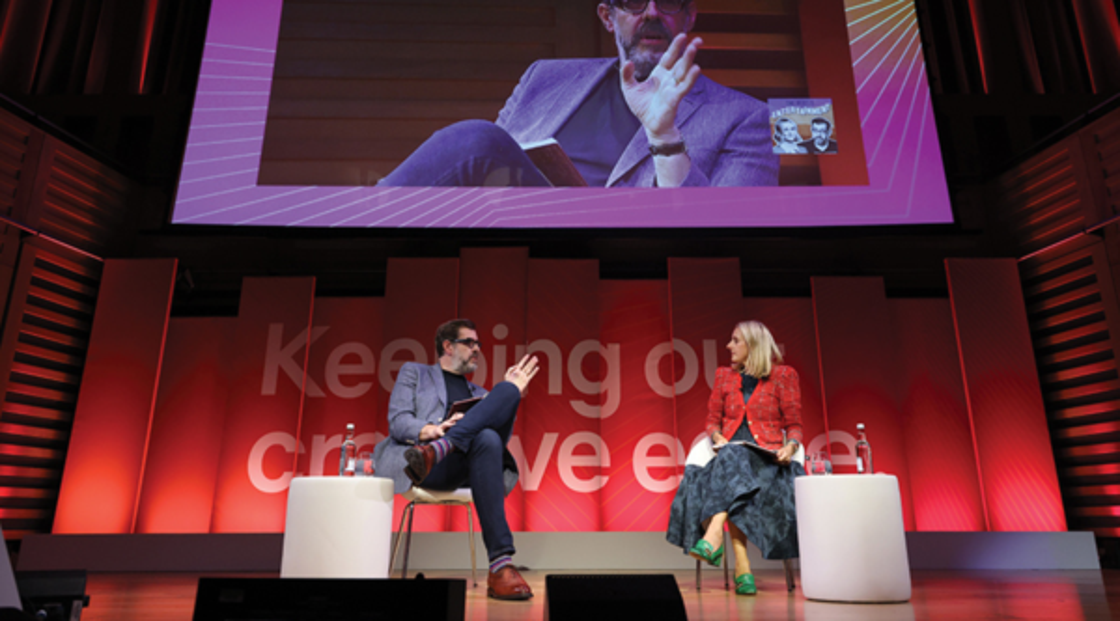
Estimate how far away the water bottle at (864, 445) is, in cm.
255.3
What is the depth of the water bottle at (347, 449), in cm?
249.2
